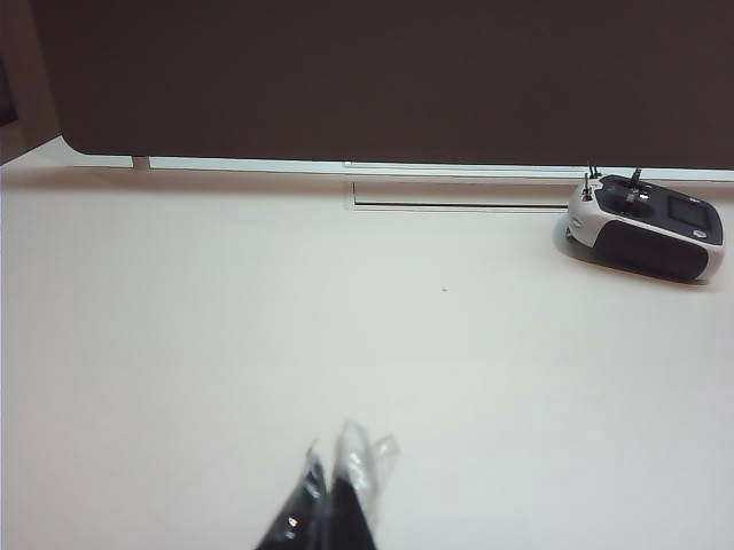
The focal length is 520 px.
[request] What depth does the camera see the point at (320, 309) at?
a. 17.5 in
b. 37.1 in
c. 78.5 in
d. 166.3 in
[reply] a
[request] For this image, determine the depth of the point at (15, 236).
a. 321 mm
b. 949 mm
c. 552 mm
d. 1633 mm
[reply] c
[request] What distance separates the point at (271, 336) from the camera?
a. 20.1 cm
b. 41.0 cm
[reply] b
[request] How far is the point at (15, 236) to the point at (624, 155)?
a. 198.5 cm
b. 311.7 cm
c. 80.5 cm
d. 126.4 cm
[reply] c
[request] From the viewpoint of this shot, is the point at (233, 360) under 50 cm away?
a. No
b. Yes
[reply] b
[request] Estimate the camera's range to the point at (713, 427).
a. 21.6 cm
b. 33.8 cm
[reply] b
